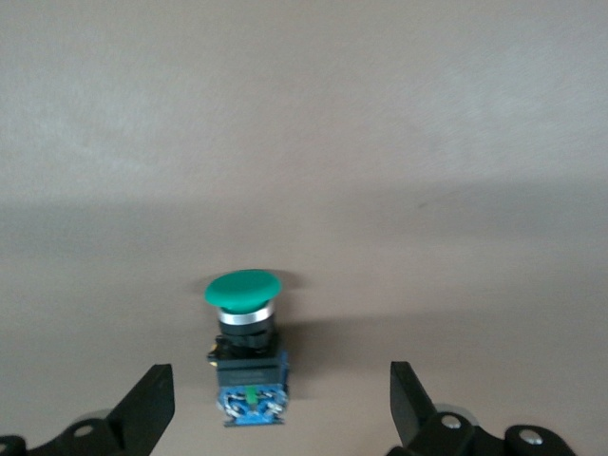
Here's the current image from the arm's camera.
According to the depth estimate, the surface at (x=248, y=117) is 19cm from the camera.
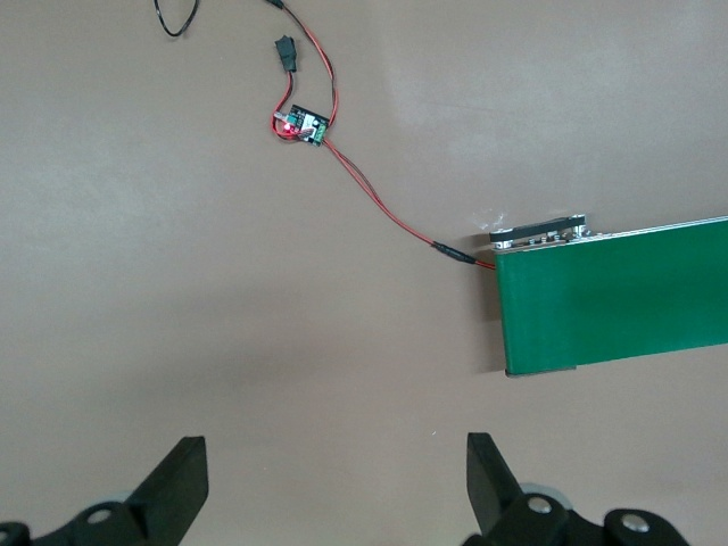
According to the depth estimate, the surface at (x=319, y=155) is 55cm from the camera.
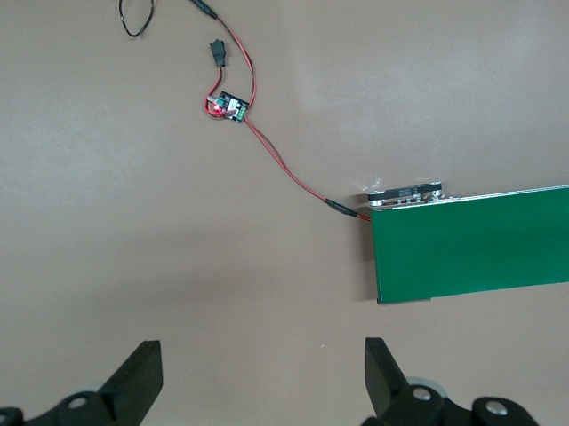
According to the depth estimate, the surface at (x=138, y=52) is 55cm from the camera.
